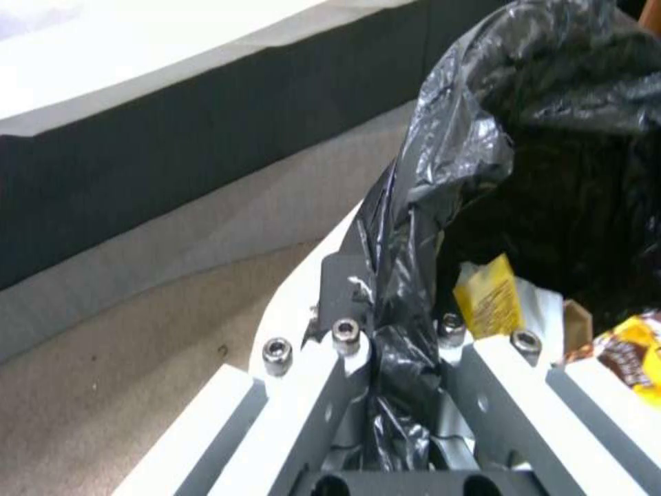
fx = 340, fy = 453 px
Input: Estimate the camera's range to point x=387, y=29.
Output: 0.434m
Input: Where along the depth axis is point x=42, y=94, counting from the camera?
Output: 0.244m
Input: If you stretched a string from point x=40, y=446 straight to point x=286, y=207, how long would it be?
Output: 0.403m
Input: Does the camera see point x=109, y=141 at a greater distance than point x=196, y=368? (yes/no)
Output: no
Input: How far apart are point x=109, y=141 and point x=196, y=368 in real space, point to point?
Output: 0.266m
Input: How far does the camera sit from point x=40, y=446?
Output: 0.429m
